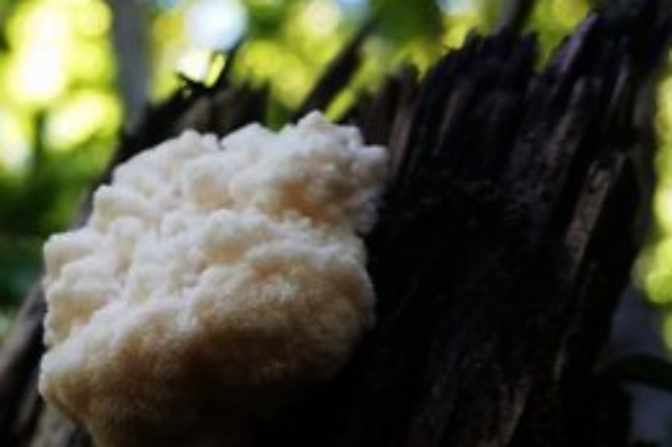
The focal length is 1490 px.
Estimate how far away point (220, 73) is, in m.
0.48
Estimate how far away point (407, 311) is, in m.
0.41
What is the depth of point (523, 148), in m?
0.42
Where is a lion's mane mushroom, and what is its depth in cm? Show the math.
Location: (210, 288)
Opposite edges: (84, 425), (357, 130)
Size in the image = sqrt((357 - 84)^2 + (425 - 130)^2) = 402 px
True size: about 10.5 cm
Depth = focal length * true size / size in the image = 1490 * 10.5 / 402 = 38.9 cm
